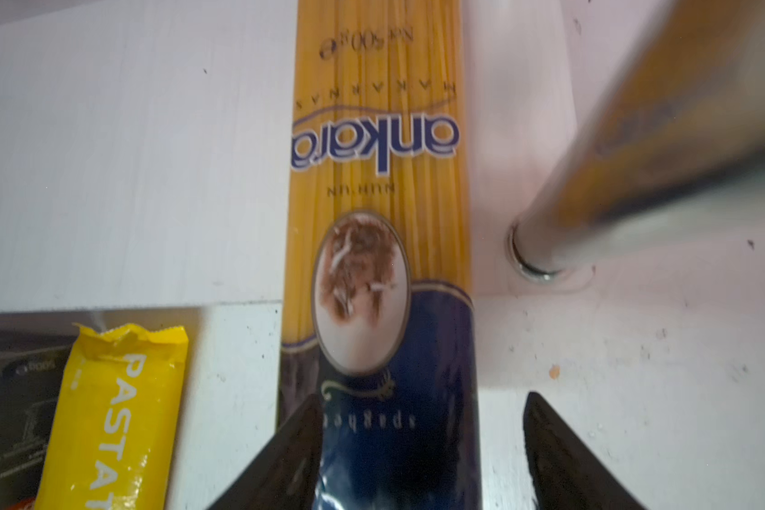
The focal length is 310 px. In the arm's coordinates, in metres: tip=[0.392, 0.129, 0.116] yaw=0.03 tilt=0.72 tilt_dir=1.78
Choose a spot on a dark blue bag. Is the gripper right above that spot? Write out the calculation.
Dark blue bag: at (381, 153)
Spot straight below the gripper: (428, 401)
Error right in the image ≈ -0.019 m
Error up in the image ≈ 0.088 m
Image right, in the arm's axes = (cos(yaw), sin(yaw)) = (cos(0.03), sin(0.03)) = (1.000, 0.030)
Image up, in the arm's axes = (-sin(yaw), cos(yaw)) = (-0.030, 1.000)
Move = error right × image right + error up × image up = -0.019 × (1.000, 0.030) + 0.088 × (-0.030, 1.000) = (-0.022, 0.087) m
New position = tip + move = (0.392, 0.129) + (-0.022, 0.087) = (0.370, 0.216) m
Distance to move = √((-0.022)² + 0.087²) = 0.090 m
Lined up (within 0.02 m)? 0.090 ≥ 0.02, so no
